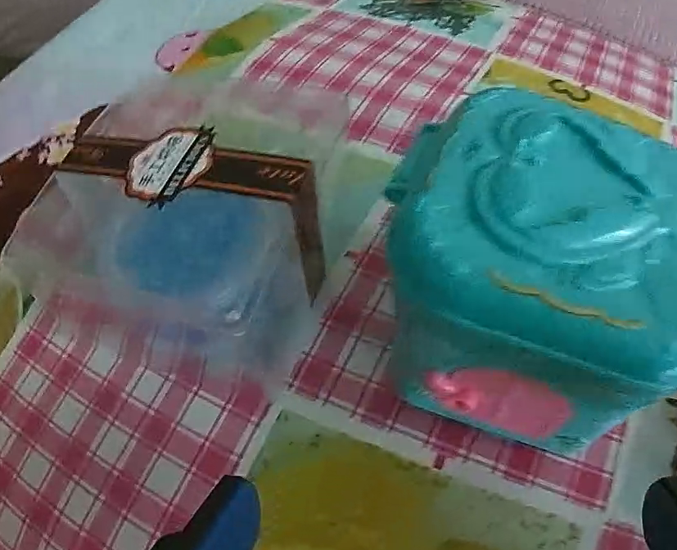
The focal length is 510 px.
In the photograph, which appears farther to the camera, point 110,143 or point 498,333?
point 110,143

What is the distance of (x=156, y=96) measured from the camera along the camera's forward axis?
0.570ft

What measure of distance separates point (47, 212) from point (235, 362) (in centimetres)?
8.8

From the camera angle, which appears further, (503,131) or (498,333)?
(503,131)

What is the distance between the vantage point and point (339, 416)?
168 millimetres

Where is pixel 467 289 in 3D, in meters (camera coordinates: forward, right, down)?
(0.095, 0.025, 0.003)

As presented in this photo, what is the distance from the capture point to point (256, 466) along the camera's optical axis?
159 mm

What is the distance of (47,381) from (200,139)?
0.116m

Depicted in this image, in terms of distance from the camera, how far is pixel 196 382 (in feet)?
0.586

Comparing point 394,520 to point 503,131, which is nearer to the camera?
point 503,131

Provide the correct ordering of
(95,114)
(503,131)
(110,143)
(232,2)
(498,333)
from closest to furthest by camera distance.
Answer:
(498,333)
(503,131)
(110,143)
(95,114)
(232,2)

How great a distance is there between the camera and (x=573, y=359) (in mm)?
91

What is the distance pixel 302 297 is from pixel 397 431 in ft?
0.191

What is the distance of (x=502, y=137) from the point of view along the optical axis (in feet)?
0.377

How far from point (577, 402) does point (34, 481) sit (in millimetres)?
189

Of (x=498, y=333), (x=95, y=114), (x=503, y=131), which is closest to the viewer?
(x=498, y=333)

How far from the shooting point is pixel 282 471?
0.519 ft

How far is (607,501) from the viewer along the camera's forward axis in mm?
141

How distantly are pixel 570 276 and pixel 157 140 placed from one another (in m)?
0.135

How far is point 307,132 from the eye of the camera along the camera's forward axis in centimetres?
15.7

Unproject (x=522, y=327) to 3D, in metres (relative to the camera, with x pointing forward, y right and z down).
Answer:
(0.093, 0.036, 0.010)

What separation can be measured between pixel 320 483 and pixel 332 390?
0.109 feet

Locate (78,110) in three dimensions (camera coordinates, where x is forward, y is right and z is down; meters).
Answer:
(0.275, -0.167, -0.105)
